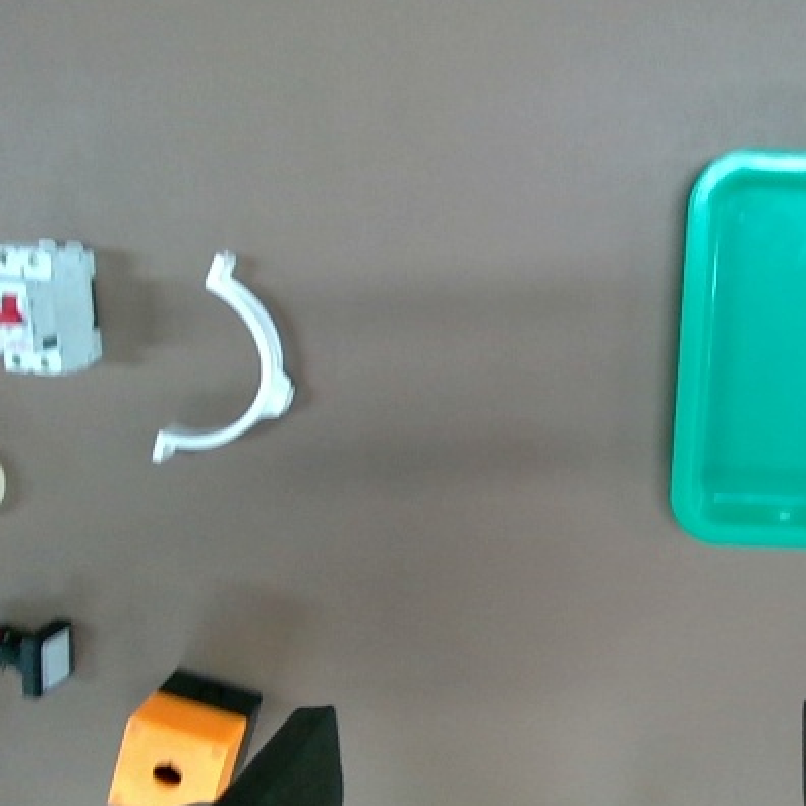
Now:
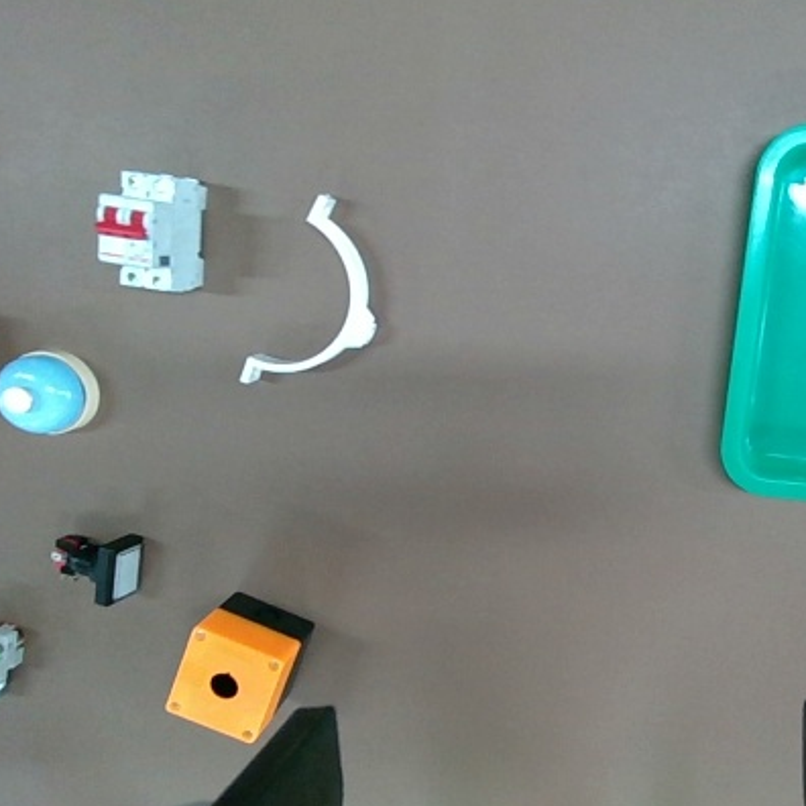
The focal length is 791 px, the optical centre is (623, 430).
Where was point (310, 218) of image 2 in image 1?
[208, 282]
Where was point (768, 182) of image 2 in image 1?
[702, 213]
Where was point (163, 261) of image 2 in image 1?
[48, 343]
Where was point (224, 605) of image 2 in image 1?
[164, 686]
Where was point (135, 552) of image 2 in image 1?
[63, 637]
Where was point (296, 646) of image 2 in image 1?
[242, 725]
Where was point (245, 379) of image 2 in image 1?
[157, 457]
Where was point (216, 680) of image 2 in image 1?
[158, 772]
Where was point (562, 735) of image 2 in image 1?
[530, 788]
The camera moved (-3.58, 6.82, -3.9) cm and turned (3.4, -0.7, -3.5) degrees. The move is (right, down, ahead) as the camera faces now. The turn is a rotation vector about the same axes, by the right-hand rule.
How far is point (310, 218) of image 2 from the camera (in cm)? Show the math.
Match in image 1: (208, 282)
Lens distortion: small
With the camera's turn undone = (208, 282) rotated by (-3.4, 0.7, 3.5) degrees = (233, 307)
Shift in y = 307 − 218 = 89 px
Pixels from centre = 307 − 430 = -123 px
Depth = (focal length × move down − pixels from centre × move ahead) ÷ shift = (791 × 6.82 − (-123) × (-3.9)) ÷ 89 = (5394.62 − 479.7) ÷ 89 = 4914.92 ÷ 89 = 55.2 cm
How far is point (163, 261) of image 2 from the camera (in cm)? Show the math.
Match in image 1: (48, 343)
Lens distortion: small
With the camera's turn undone = (48, 343) rotated by (-3.4, 0.7, 3.5) degrees = (71, 357)
Shift in y = 357 − 261 = 96 px
Pixels from centre = 357 − 430 = -73 px
Depth = (focal length × move down − pixels from centre × move ahead) ÷ shift = (791 × 6.82 − (-73) × (-3.9)) ÷ 96 = (5394.62 − 284.7) ÷ 96 = 5109.92 ÷ 96 = 53.2 cm
